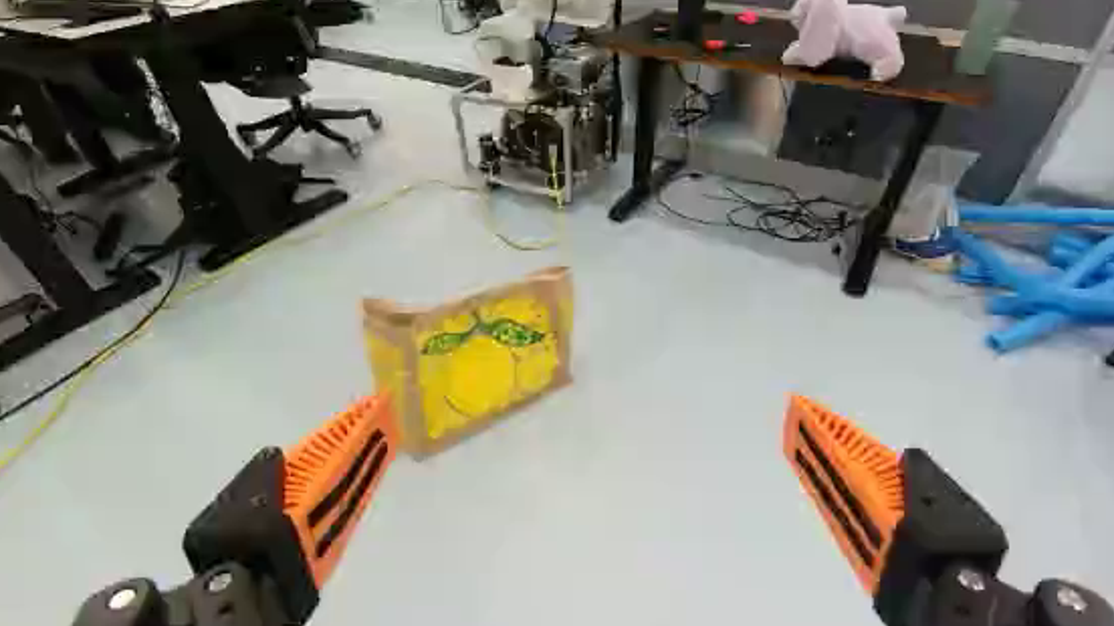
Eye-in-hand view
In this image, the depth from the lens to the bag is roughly 1.14 m.
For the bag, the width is 0.46 m.
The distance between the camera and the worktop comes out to 1.37 m.
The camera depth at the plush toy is 1.21 m.
